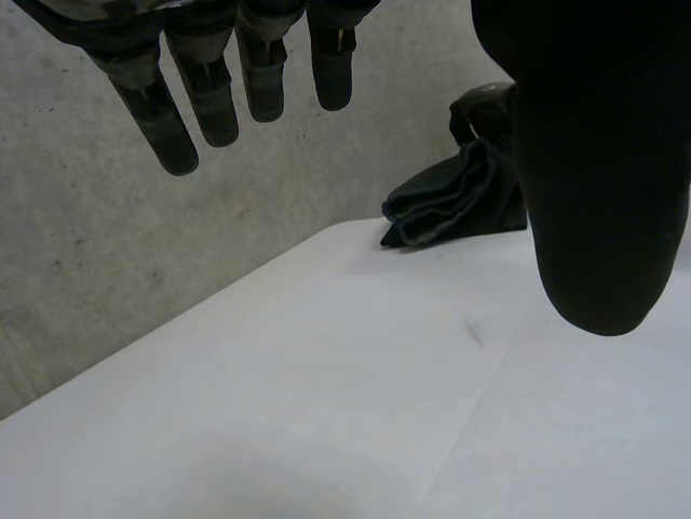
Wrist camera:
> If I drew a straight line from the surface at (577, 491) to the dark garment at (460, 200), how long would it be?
427 millimeters
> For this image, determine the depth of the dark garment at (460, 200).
590 millimeters
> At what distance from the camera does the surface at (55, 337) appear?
569 millimeters
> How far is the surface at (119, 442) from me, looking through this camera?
384 millimeters
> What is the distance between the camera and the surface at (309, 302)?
569 millimeters
